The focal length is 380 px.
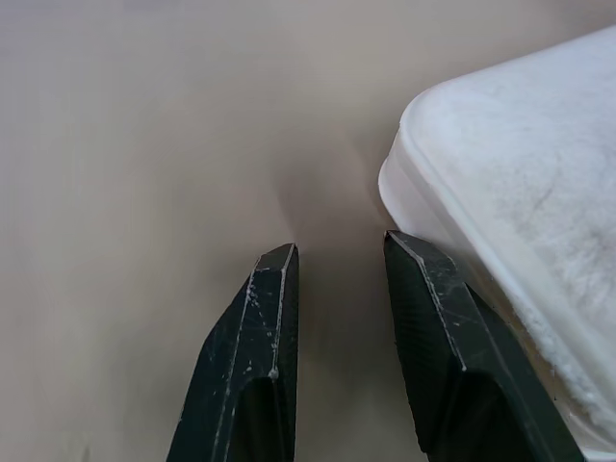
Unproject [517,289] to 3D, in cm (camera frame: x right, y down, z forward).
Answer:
(4.0, 1.1, 7.1)

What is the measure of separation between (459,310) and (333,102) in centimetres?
8.3

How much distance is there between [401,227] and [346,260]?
0.017 metres

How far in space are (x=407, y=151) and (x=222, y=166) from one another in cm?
5.6

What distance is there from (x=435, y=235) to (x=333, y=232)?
2.8cm

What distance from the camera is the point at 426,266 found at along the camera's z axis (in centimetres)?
8.0

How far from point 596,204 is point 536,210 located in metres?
0.013

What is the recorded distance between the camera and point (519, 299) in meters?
0.070

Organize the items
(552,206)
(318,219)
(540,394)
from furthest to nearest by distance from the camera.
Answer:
(318,219) → (552,206) → (540,394)

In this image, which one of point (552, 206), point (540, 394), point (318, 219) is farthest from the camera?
point (318, 219)

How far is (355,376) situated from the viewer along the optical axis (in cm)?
8.5

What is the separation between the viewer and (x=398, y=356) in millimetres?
86

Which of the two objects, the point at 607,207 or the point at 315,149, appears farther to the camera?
the point at 315,149

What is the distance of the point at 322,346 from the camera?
91 millimetres

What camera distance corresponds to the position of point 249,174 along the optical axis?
116 millimetres

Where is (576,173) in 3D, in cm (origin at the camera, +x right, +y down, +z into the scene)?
(6.0, -1.3, 8.4)

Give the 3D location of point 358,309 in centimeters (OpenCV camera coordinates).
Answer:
(1.3, 2.0, 9.7)

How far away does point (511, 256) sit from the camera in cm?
7.5

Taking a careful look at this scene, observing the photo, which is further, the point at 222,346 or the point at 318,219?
the point at 318,219

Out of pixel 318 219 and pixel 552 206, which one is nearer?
pixel 552 206

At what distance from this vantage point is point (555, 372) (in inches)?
2.65

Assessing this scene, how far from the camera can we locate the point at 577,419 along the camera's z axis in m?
0.067
